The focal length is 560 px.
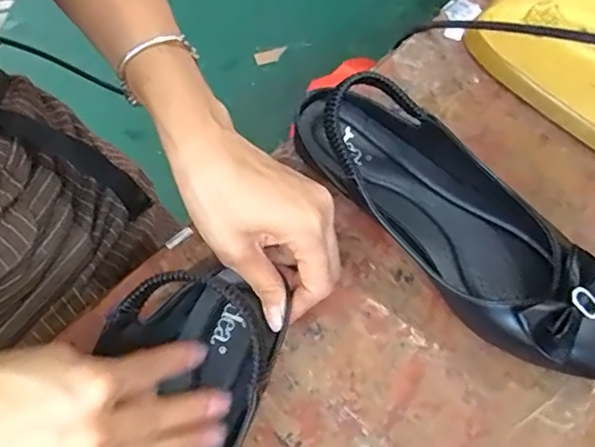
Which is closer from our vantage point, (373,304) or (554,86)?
(373,304)

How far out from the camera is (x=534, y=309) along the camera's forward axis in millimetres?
321

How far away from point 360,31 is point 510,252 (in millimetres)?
1089

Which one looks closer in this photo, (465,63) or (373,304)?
(373,304)

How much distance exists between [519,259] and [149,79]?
261 mm

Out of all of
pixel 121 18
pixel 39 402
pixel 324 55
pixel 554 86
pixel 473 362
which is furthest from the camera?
pixel 324 55

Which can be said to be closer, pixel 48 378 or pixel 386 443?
pixel 48 378

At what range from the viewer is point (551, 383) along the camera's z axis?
1.154ft

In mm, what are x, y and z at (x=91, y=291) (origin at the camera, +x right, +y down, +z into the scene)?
(-156, 52, 416)

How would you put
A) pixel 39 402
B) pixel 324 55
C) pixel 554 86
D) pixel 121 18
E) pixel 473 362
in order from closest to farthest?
pixel 39 402
pixel 121 18
pixel 473 362
pixel 554 86
pixel 324 55

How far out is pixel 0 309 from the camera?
0.373 meters

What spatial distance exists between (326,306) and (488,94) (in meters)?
0.211

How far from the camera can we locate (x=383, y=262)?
1.238 feet

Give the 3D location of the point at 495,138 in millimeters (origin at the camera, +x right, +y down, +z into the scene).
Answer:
(147, -63, 422)

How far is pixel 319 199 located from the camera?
322 millimetres

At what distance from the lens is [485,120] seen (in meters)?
0.427

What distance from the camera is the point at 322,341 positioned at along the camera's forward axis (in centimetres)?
35.3

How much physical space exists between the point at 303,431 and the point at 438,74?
0.940 ft

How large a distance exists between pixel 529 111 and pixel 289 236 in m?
0.234

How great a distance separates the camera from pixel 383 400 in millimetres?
343

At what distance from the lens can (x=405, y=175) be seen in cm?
39.2

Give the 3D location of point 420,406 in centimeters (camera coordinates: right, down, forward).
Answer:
(7.6, 11.3, 34.2)

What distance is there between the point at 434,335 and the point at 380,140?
138mm
